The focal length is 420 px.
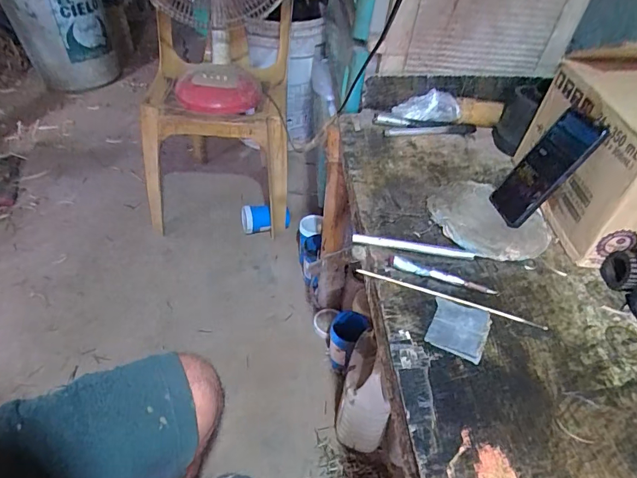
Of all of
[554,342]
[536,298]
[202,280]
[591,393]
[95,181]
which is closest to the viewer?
[591,393]

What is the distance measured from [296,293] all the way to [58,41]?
1.531 meters

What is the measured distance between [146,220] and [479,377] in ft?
3.921

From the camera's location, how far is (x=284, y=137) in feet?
3.702

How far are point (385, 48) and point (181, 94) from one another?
53.0cm

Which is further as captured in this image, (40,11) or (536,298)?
(40,11)

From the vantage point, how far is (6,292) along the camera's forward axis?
1077 mm

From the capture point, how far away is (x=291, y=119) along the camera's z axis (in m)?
1.622

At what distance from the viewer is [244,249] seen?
1.300 metres

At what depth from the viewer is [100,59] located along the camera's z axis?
1834mm

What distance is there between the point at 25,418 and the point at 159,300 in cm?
78.1

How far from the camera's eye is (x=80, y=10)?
1694 mm

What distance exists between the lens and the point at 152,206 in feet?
4.322

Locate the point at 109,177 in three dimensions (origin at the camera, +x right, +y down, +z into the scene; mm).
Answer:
(-769, -225, 1529)

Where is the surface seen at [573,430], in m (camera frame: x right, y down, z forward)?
(0.243, 0.183, 0.405)

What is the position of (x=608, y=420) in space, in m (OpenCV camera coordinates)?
(0.283, 0.178, 0.417)

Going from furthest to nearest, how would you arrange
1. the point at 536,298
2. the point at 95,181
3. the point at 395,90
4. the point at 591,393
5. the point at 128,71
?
the point at 128,71
the point at 95,181
the point at 395,90
the point at 536,298
the point at 591,393

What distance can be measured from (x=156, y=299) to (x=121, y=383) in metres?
0.769

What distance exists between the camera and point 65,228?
1.293 m

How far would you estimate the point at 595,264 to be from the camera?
580 mm

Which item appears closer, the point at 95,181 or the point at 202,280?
the point at 202,280

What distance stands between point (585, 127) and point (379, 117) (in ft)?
1.205

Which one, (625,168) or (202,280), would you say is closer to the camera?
(625,168)
